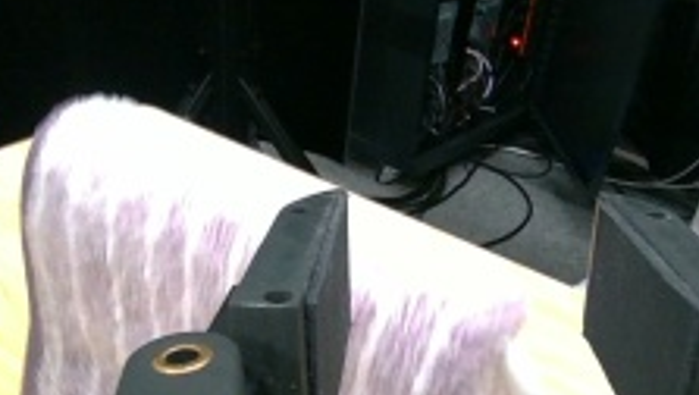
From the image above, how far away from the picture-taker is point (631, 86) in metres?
1.432

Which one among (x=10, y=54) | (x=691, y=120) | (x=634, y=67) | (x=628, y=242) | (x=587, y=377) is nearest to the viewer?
(x=628, y=242)

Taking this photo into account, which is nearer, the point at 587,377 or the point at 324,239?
the point at 324,239

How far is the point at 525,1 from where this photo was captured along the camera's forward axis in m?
2.008

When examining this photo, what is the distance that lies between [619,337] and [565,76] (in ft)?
6.177

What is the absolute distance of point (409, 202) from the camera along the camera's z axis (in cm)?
174.3

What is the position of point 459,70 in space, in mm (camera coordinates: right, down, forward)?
(317, -362, 1942)

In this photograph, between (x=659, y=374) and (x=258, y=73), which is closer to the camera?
(x=659, y=374)

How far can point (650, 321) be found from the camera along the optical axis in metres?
0.082

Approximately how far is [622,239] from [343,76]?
1.644 meters

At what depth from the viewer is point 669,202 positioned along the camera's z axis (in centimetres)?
182.3

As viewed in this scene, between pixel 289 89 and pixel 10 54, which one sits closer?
pixel 10 54

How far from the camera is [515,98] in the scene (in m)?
2.109

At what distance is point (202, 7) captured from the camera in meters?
1.515

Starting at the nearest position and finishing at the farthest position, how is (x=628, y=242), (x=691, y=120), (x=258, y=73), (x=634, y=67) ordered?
(x=628, y=242) → (x=634, y=67) → (x=258, y=73) → (x=691, y=120)

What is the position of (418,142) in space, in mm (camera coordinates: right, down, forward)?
(179, -139, 1728)

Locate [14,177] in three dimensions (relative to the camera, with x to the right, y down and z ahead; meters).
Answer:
(-0.261, -0.015, 0.560)

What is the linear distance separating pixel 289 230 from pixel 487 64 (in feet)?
6.536

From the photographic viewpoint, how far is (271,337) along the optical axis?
0.075 m

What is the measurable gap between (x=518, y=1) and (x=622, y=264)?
6.790ft

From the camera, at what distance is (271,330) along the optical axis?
0.075m

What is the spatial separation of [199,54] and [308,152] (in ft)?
1.328

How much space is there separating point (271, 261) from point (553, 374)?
0.355 metres
